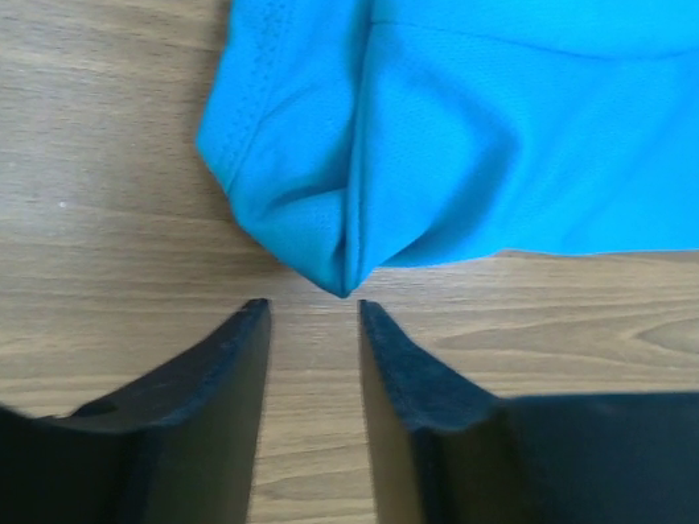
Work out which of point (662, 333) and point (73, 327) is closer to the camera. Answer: point (73, 327)
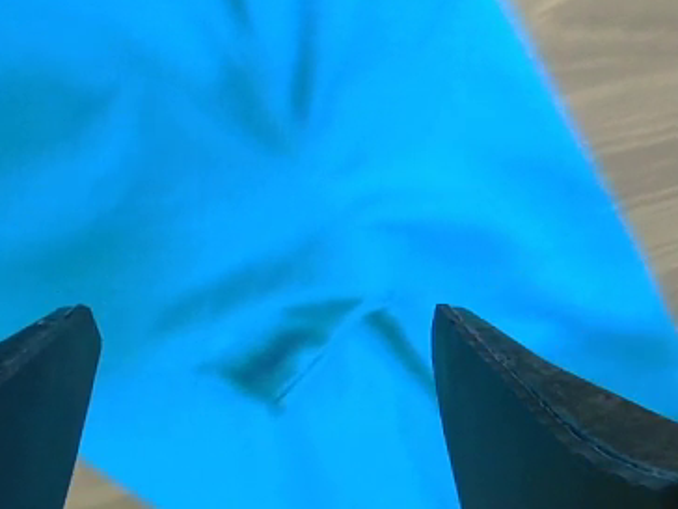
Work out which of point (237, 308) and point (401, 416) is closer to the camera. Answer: point (237, 308)
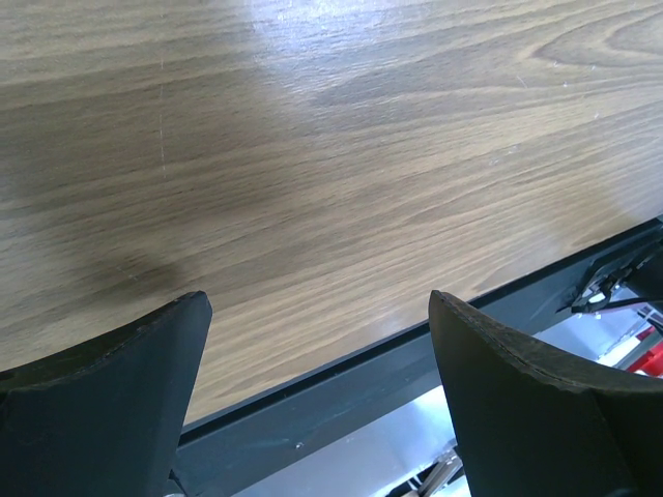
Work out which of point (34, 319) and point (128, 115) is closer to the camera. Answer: point (128, 115)
